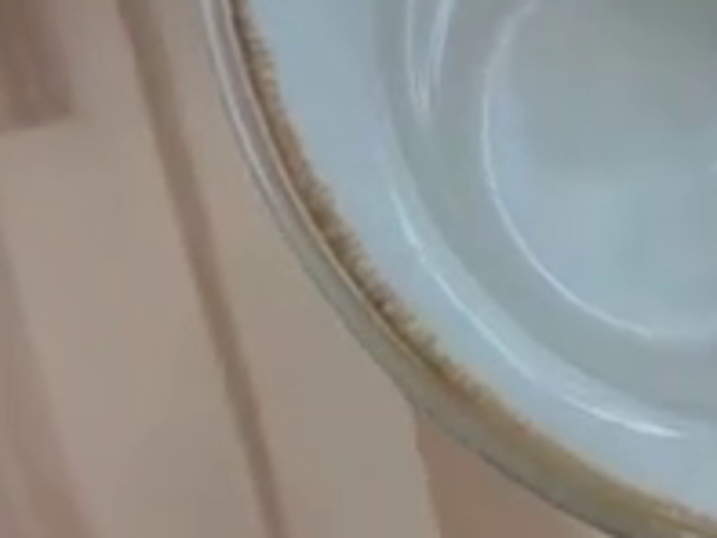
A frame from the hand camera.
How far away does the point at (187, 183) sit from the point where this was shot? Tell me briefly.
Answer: Estimated at 32.7 centimetres.
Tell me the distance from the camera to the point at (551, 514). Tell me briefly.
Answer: 31.2 centimetres from the camera.
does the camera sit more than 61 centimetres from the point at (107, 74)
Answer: no
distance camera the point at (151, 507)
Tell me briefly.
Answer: That's 33.0 centimetres.
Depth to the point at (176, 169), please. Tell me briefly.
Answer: I'd say 32.8 centimetres.
